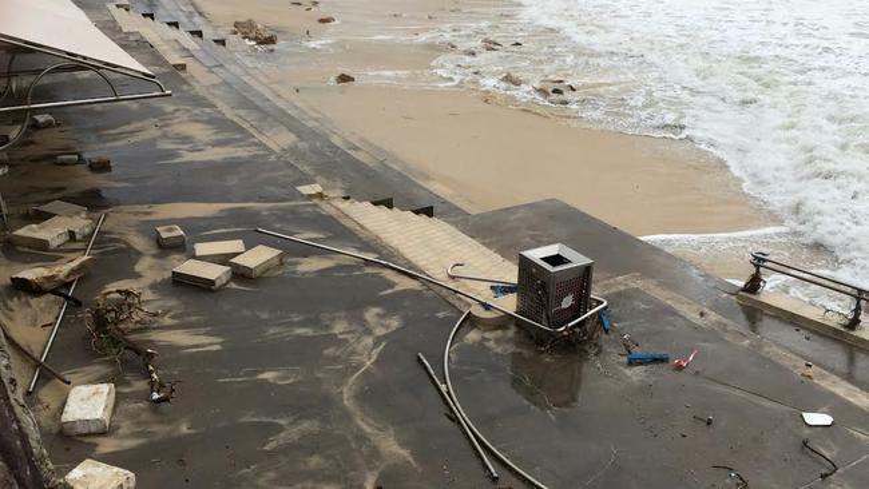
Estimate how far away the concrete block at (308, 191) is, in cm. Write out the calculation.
Edge pixels: (296, 189), (324, 190)
Physical size ≈ 29.2 cm
Size in pixels = √((324 − 296)² + (190 − 189)²) = 28 px
Focal length ≈ 750 px
Distance = focal length × physical size / size in pixels = 750 × 29.2 / 28 = 782.1 cm
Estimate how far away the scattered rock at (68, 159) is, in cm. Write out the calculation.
Edge pixels: (54, 159), (82, 159)
Physical size ≈ 31.0 cm
Size in pixels = 82 − 54 = 28 px
Distance = focal length × physical size / size in pixels = 750 × 31.0 / 28 = 830.4 cm
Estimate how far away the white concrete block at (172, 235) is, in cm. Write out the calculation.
Edge pixels: (155, 236), (186, 236)
Physical size ≈ 26.8 cm
Size in pixels = 186 − 155 = 31 px
Distance = focal length × physical size / size in pixels = 750 × 26.8 / 31 = 648.4 cm
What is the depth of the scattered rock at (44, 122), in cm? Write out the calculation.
Edge pixels: (31, 125), (57, 122)
Physical size ≈ 34.0 cm
Size in pixels = √((57 − 31)² + (125 − 122)²) = 26 px
Distance = focal length × physical size / size in pixels = 750 × 34.0 / 26 = 980.8 cm
